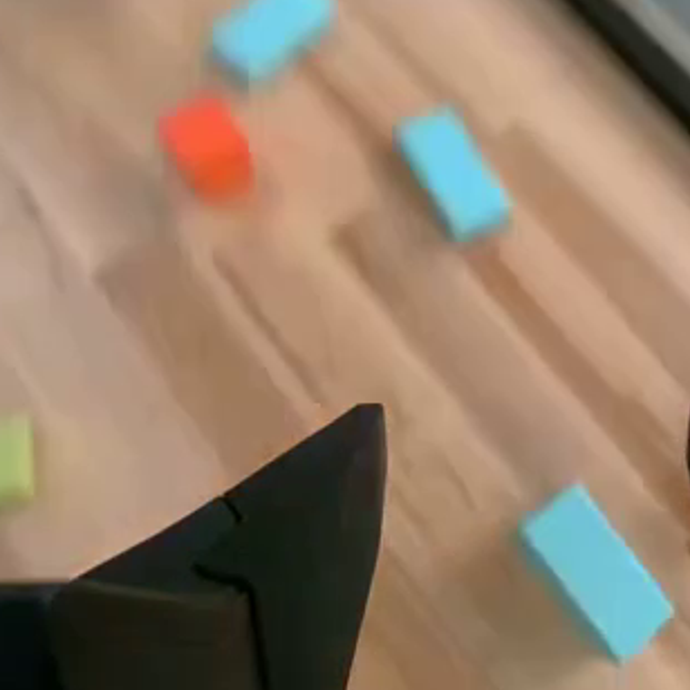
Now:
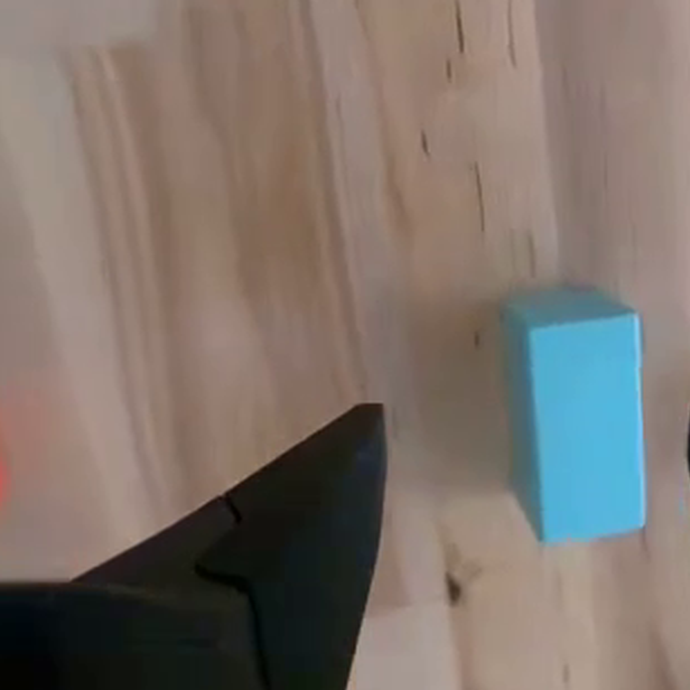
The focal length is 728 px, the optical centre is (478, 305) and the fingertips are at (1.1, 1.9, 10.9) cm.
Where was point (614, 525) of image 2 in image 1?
[653, 620]
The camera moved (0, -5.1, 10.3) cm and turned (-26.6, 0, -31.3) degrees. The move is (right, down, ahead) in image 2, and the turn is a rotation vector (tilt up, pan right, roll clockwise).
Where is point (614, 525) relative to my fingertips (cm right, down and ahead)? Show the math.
In image 1: (653, 620)
Lens distortion: small
With the camera's turn undone = (653, 620) rotated by (26.6, 0, 31.3) degrees = (551, 319)
Parallax in y = 319 - 525 = -206 px
Pixels from centre = 319 - 305 = 14 px
Depth = (focal length × move down - pixels from centre × move ahead) / parallax = (728 × (-5.1) - 14 × 10.3) / (-206) = (-3712.8 - 144.2) / (-206) = -3857 / (-206) = 18.7 cm
Right of the camera = (x - centre x) × depth / focal length = (614 - 478) × 18.7 / 728 = 3.5 cm
Down from the camera = (y - centre y) × depth / focal length = (525 - 305) × 18.7 / 728 = 5.7 cm
Offset = (right, down, depth) - fingertips = (3.5, 5.7, 18.7) - (1.1, 1.9, 10.9) = (2.4, 3.8, 7.8) cm
Between the fingers? no
